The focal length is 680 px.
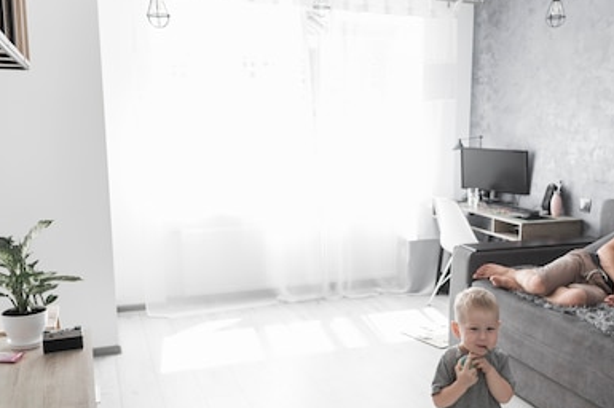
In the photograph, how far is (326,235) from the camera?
5.63 metres

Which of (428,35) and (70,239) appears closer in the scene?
(70,239)

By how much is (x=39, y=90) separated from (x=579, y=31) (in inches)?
137

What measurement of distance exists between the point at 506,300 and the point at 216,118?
2730 mm

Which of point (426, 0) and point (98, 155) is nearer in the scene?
point (98, 155)

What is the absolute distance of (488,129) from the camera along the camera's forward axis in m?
5.72

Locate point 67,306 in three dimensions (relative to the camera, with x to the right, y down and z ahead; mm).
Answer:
(-1393, 609, 4134)

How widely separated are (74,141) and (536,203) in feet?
10.9

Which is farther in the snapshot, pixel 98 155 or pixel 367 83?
pixel 367 83

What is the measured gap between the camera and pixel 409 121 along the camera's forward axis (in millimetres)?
5710

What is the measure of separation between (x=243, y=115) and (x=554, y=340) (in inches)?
121

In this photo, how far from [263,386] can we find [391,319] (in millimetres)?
1511

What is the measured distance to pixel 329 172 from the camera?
5578mm

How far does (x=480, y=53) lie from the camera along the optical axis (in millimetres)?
5812

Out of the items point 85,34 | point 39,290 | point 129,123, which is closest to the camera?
point 39,290

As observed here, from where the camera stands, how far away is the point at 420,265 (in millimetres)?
5734

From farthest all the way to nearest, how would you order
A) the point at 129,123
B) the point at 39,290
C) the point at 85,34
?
the point at 129,123
the point at 85,34
the point at 39,290

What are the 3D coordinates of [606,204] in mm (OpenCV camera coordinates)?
(1982, 0, 4309)

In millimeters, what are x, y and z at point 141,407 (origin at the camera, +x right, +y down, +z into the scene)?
(-829, 1027, 3474)

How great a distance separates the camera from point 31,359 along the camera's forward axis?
2.34 meters

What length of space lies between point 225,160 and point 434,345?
2.17 metres

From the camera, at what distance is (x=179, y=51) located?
5.13 m

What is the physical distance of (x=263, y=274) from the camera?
220 inches
